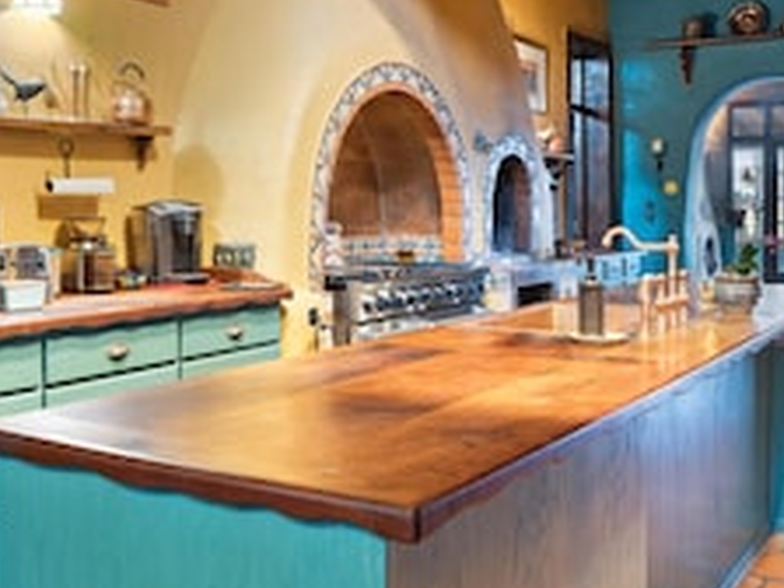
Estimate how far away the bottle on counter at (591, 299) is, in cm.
268.6
